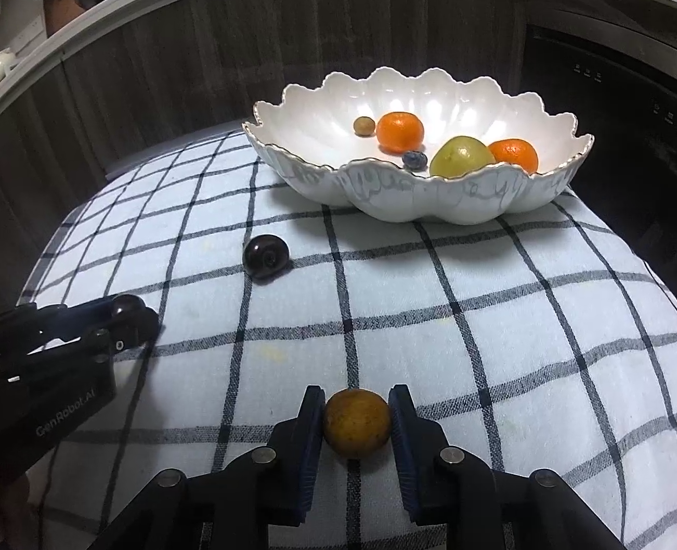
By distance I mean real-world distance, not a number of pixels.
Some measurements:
Between pixel <432, 328> and pixel <102, 291>, the distance is 24.3cm.
Pixel <315, 295> lies at roughly 18.2cm from the camera.
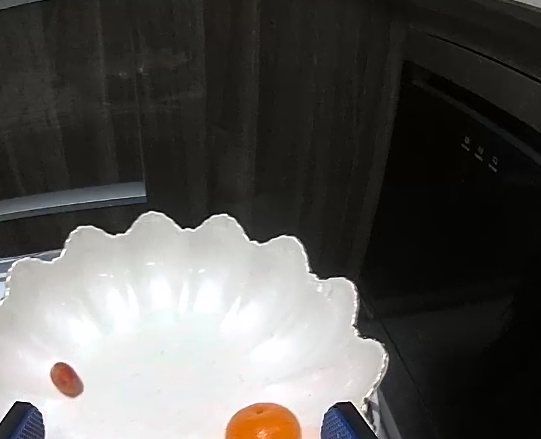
Between pixel <41, 400> and pixel <58, 82>, the distance is 45.0cm.
Pixel <143, 7> lies at roughly 50.2cm from the camera.
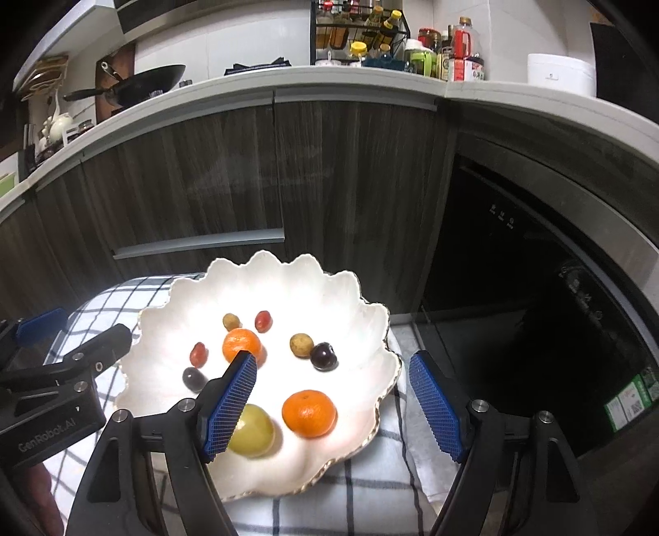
Between pixel <281, 152> and pixel <146, 291>, the distance is 39.6cm.
Pixel <486, 98> lies at roughly 28.6cm from the camera.
